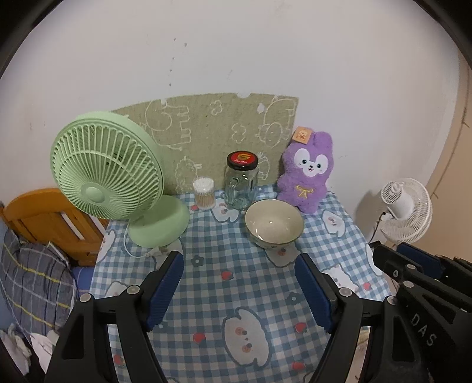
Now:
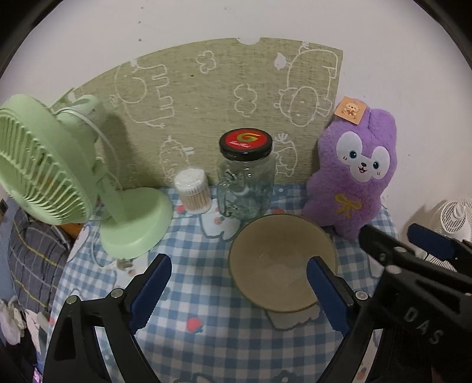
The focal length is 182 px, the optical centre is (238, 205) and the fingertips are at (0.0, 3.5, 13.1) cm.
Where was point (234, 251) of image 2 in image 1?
[247, 222]
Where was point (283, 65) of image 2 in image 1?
[262, 110]
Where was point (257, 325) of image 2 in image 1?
[266, 266]
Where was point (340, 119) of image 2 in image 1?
[295, 141]
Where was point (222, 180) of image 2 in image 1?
[230, 184]
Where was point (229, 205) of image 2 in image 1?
[233, 199]
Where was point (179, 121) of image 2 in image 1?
[193, 146]
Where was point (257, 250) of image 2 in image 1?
[259, 220]
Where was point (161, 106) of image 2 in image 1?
[182, 135]
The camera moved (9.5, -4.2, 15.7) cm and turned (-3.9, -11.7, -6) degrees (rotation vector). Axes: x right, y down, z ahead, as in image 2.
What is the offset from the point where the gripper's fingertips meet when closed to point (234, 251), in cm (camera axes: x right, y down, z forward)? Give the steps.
In image 1: (247, 222)
Lens distortion: small
With the camera's turn undone = (247, 222) rotated by (3.9, 11.7, 6) degrees = (284, 213)
Parallax in x = 284 - 234 = 50 px
Pixels from centre = 284 - 238 = 46 px
Depth = (focal length × move right - pixels from centre × move ahead) / parallax = (182 × 9.5 - 46 × 15.7) / 50 = (1729 - 722.2) / 50 = 1006.8 / 50 = 20.1 cm
Right of the camera = (x - centre x) × depth / focal length = (234 - 238) × 20.1 / 182 = -0.4 cm
Down from the camera = (y - centre y) × depth / focal length = (251 - 205) × 20.1 / 182 = 5.1 cm
Offset = (right, down, depth) - fingertips = (-0.4, 5.1, 20.1) - (0.0, 3.5, 13.1) = (-0.4, 1.6, 7.0) cm
Between the fingers? no
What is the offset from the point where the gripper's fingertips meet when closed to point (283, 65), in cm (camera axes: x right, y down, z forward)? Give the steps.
In image 1: (262, 110)
Lens distortion: too large to triangulate
Depth ≈ 19.6 cm
Right of the camera ≈ 6.5 cm
Down from the camera ≈ -20.1 cm
Offset = (right, down, depth) - fingertips = (6.5, -20.1, 19.6) - (0.0, 3.5, 13.1) = (6.5, -23.6, 6.5) cm
Between the fingers? no
